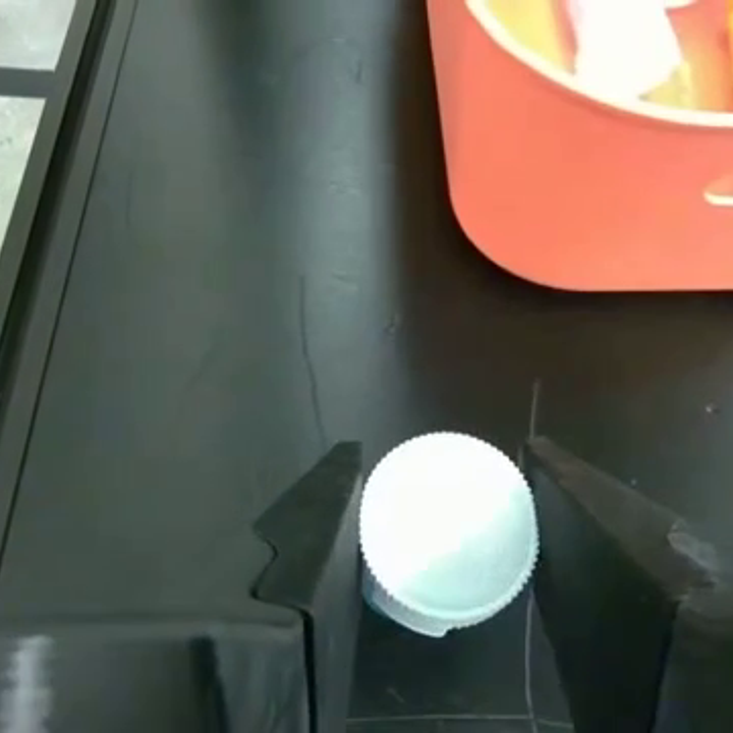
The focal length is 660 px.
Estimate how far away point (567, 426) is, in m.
0.165
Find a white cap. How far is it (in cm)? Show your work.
Location: (446, 510)
Edge pixels: (448, 434), (448, 630)
Span in the image = 630 - 434 = 196 px
True span ~ 2.6 cm
Depth = focal length * true span / span in the image = 660 * 2.6 / 196 = 8.8 cm
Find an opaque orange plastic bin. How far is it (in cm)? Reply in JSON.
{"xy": [613, 194], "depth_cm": 12.3}
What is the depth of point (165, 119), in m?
0.194
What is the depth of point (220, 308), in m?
0.170
